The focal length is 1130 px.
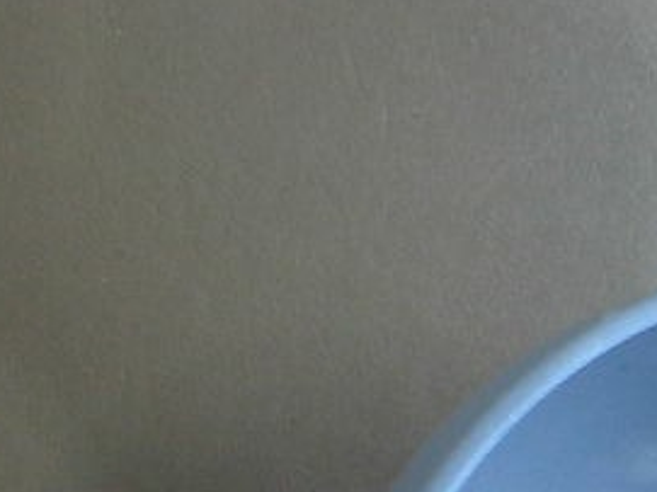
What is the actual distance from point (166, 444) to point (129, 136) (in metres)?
0.06

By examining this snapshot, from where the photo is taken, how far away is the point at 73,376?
199mm

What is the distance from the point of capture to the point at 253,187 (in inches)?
8.04

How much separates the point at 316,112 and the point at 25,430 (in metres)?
0.08

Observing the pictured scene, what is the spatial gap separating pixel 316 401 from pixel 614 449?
0.173 ft

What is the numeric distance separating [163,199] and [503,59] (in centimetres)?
7.0

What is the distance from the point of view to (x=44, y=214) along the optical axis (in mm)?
194

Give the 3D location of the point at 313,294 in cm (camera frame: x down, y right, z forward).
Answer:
(0.9, -0.3, 21.0)

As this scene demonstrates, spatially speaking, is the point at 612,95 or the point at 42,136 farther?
the point at 612,95

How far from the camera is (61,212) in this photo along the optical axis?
0.20m

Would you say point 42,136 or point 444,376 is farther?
point 444,376

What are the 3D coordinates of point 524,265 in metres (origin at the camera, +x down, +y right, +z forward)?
(0.003, 0.038, 0.222)

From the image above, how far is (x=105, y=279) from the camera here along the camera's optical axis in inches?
7.82

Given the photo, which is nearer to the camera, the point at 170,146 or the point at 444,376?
the point at 170,146

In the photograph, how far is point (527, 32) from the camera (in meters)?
0.22

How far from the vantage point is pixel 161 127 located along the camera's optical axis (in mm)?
198

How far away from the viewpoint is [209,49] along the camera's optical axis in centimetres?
19.9

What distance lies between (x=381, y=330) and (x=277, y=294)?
22 millimetres

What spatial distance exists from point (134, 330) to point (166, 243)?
0.054 feet

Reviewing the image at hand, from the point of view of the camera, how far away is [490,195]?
0.716ft

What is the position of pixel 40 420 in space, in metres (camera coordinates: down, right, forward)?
(0.031, -0.051, 0.199)
